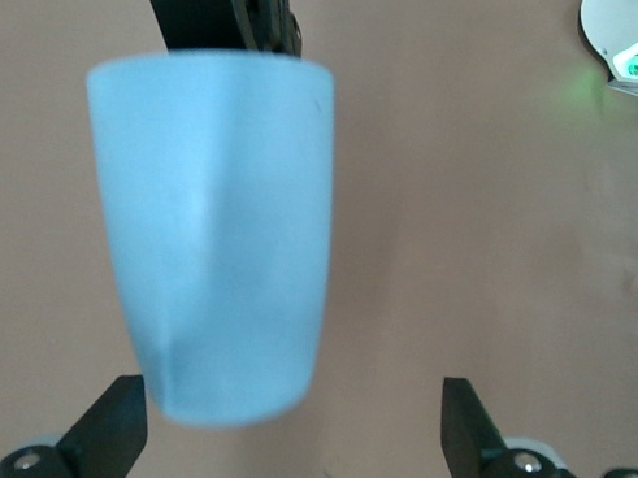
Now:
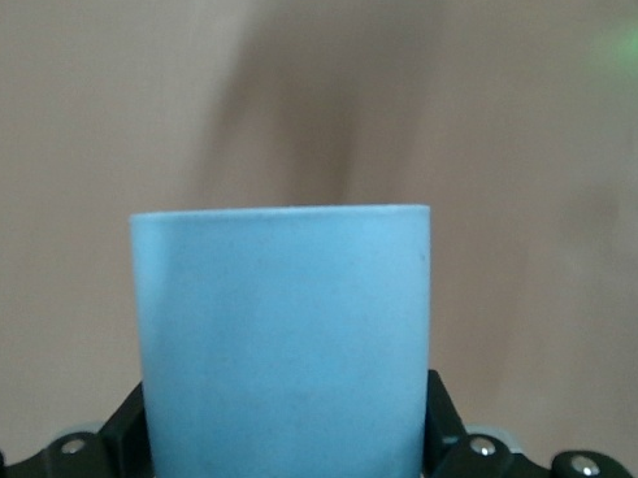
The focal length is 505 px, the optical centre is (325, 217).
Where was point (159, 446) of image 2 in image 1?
on the gripper
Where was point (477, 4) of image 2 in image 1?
[423, 66]
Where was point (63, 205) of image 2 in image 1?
[33, 294]
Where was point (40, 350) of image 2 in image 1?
[15, 441]
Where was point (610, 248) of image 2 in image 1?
[578, 287]
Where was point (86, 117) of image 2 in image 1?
[53, 207]
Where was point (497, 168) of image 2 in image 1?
[457, 219]
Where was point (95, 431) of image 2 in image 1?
on the gripper
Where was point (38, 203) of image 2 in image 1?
[9, 294]
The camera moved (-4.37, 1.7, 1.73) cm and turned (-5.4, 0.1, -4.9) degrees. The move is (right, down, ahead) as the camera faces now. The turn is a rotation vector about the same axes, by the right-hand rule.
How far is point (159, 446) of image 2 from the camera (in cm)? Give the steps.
Match in image 1: it moves with the camera, so can't triangulate
Depth by eye ~ 11.4 cm
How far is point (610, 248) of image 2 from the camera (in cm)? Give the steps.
Match in image 1: (578, 287)
Lens distortion: small
Corrected for the turn = (578, 287) rotated by (5.4, -0.1, 4.9) degrees = (569, 260)
Parallax in x = 569 - 610 = -41 px
Pixels from centre = 569 - 325 = 244 px
Depth = (focal length * move right - pixels from centre * move ahead) / parallax = (505 * (-4.37) - 244 * 1.73) / (-41) = (-2206.85 - 422.12) / (-41) = -2628.97 / (-41) = 64.1 cm
